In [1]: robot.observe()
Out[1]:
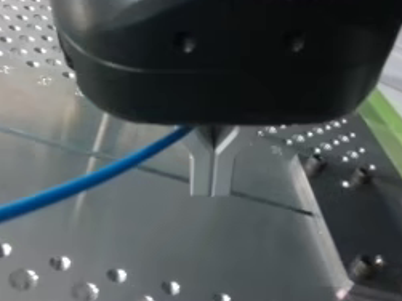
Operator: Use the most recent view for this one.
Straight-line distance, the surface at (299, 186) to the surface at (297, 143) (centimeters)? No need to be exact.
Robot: 5 cm.
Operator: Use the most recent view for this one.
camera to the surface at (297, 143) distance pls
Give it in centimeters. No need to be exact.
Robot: 31 cm.
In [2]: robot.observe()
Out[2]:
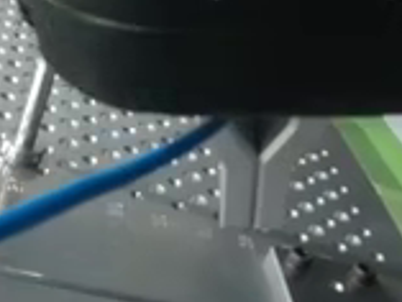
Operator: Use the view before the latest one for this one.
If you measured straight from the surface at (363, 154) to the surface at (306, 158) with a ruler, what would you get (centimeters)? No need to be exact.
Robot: 7 cm.
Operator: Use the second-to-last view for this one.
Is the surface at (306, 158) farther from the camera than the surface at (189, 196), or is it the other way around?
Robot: The surface at (306, 158).
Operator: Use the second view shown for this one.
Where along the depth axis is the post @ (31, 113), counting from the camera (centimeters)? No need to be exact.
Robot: 31 cm.
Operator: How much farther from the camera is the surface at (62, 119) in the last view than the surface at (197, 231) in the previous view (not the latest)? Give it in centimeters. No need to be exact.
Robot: 16 cm.
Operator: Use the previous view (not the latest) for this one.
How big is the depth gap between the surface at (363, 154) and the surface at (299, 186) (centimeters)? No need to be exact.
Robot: 7 cm.
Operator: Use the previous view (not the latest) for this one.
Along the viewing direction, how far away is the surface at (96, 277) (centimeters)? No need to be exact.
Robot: 16 cm.
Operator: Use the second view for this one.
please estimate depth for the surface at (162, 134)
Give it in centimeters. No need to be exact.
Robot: 39 cm.
